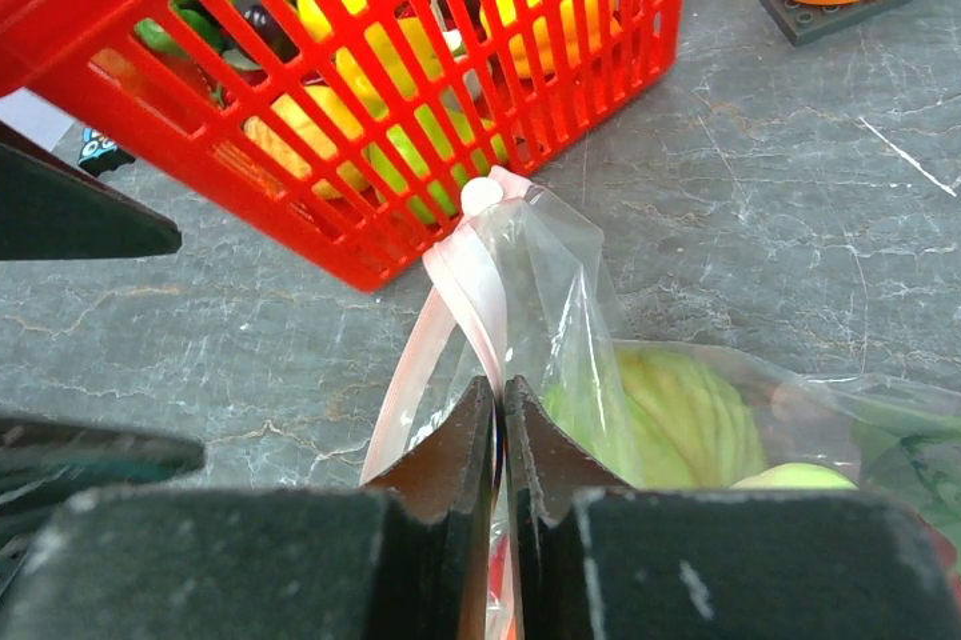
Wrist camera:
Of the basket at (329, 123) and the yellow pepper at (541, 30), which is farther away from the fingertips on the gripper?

the yellow pepper

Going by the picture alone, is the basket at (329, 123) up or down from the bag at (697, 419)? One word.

up

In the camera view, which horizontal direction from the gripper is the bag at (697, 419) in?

right

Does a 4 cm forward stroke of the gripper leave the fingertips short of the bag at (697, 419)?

yes

